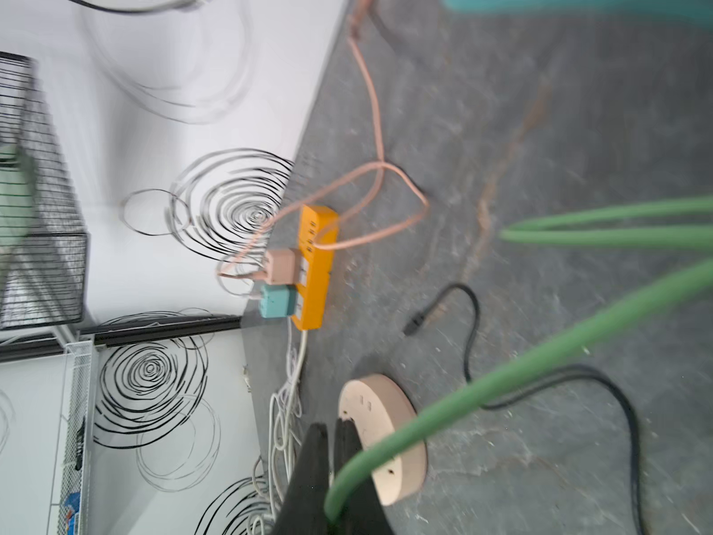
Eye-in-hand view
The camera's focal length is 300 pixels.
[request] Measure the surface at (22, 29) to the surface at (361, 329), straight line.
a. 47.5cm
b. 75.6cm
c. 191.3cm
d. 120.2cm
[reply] a
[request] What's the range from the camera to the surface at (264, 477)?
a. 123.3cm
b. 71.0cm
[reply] b
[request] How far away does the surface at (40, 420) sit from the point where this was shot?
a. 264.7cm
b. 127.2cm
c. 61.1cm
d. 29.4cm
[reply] c
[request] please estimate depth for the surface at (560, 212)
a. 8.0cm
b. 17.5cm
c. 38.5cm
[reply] b
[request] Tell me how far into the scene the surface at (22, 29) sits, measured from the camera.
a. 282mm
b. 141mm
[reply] a
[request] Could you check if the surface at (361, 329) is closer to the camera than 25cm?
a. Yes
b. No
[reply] b
